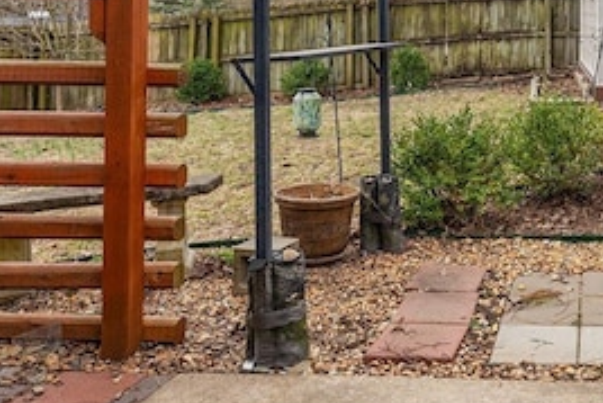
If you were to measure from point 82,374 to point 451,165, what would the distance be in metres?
2.10

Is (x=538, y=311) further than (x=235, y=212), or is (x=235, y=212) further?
(x=235, y=212)

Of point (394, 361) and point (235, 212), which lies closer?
point (394, 361)

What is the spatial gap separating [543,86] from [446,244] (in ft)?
23.6

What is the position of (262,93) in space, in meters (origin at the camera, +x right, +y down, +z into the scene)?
(-0.13, -0.37, 2.84)

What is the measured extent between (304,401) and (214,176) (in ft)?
5.51

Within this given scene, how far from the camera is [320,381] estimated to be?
266 centimetres

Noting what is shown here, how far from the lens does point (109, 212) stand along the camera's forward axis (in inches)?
116

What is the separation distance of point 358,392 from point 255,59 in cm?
114

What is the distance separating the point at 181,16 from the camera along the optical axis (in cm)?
1314

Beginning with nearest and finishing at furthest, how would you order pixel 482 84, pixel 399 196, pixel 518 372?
pixel 518 372, pixel 399 196, pixel 482 84

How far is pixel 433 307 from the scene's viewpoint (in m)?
3.26

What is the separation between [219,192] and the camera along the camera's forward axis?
6.21 meters

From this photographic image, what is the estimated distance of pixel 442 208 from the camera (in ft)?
14.0

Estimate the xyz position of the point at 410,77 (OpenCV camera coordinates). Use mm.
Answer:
(1553, -1765, 11573)

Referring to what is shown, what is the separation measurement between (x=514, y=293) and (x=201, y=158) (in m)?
4.51

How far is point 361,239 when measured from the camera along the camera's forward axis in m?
4.20

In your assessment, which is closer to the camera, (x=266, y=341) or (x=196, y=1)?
(x=266, y=341)

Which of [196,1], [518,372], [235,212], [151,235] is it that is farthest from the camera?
[196,1]

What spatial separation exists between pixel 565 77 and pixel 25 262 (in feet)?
31.3

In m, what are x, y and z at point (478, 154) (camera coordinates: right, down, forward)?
(0.93, -0.25, 4.24)

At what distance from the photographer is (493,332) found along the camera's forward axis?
2.99 m

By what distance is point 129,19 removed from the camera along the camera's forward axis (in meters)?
2.82
